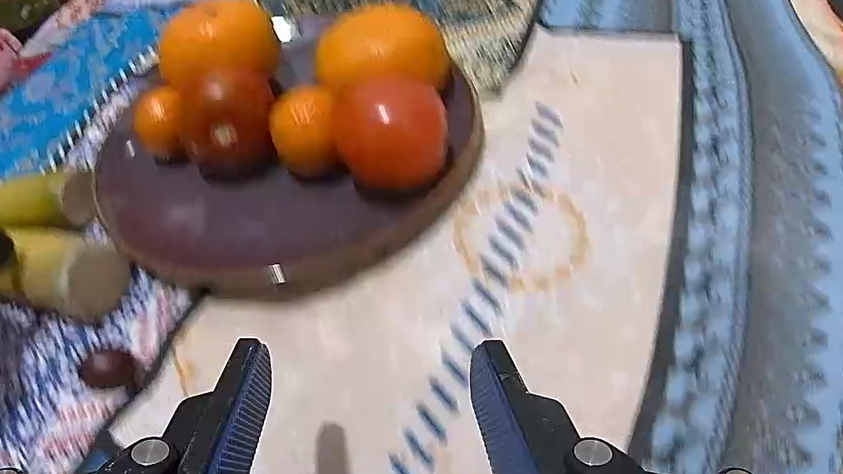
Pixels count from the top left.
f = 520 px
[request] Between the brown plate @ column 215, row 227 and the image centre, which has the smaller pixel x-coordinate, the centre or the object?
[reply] the object
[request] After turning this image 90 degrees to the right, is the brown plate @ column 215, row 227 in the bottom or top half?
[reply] top
